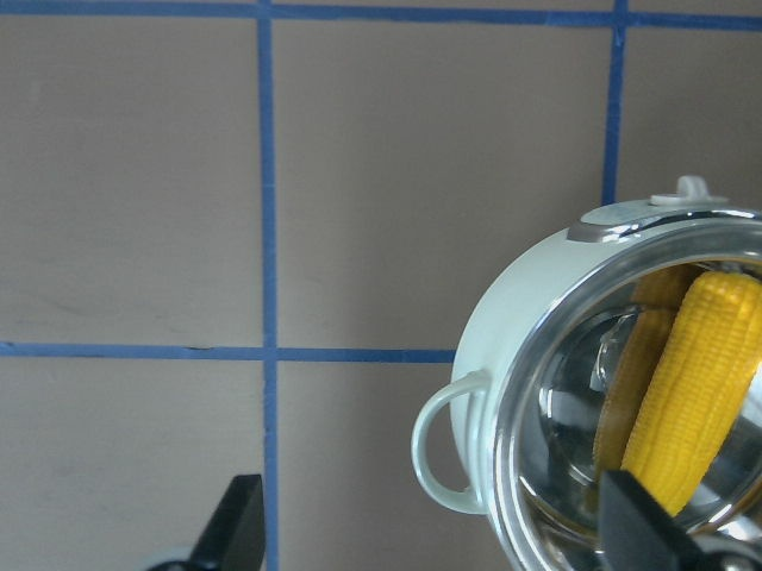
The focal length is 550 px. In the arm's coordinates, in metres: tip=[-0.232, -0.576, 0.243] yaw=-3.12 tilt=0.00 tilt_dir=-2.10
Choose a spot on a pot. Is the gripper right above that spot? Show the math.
Pot: pixel (536, 356)
Spot straight below the gripper: (400, 332)
Offset right in the picture ≈ 0.061 m
Offset up in the picture ≈ 0.014 m (as if seen from straight overhead; perspective puts the point's pixel below the landing spot)
Picture right, in the arm's axes = (cos(yaw), sin(yaw)) = (cos(-3.12), sin(-3.12)) = (-1.000, -0.022)
Picture up, in the arm's axes = (-sin(yaw), cos(yaw)) = (0.022, -1.000)
Move = offset right · picture right + offset up · picture up = 0.061 · (-1.000, -0.022) + 0.014 · (0.022, -1.000) = (-0.061, -0.015) m
New position = tip + move = (-0.232, -0.576) + (-0.061, -0.015) = (-0.293, -0.591) m
Distance to move = √((-0.061)² + (-0.015)²) = 0.063 m
Lined up (within 0.02 m)? 0.063 ≥ 0.02, so no
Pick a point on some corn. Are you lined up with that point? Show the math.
Corn: pixel (707, 365)
Spot straight below the gripper: (400, 332)
Offset right in the picture ≈ 0.172 m
Offset up in the picture ≈ -0.003 m
Picture right, in the arm's axes = (cos(yaw), sin(yaw)) = (cos(-3.12), sin(-3.12)) = (-1.000, -0.022)
Picture up, in the arm's axes = (-sin(yaw), cos(yaw)) = (0.022, -1.000)
Move = offset right · picture right + offset up · picture up = 0.172 · (-1.000, -0.022) + (-0.003) · (0.022, -1.000) = (-0.172, -0.001) m
New position = tip + move = (-0.232, -0.576) + (-0.172, -0.001) = (-0.404, -0.577) m
Distance to move = √((-0.172)² + (-0.001)²) = 0.172 m
Lined up (within 0.02 m)? 0.172 ≥ 0.02, so no
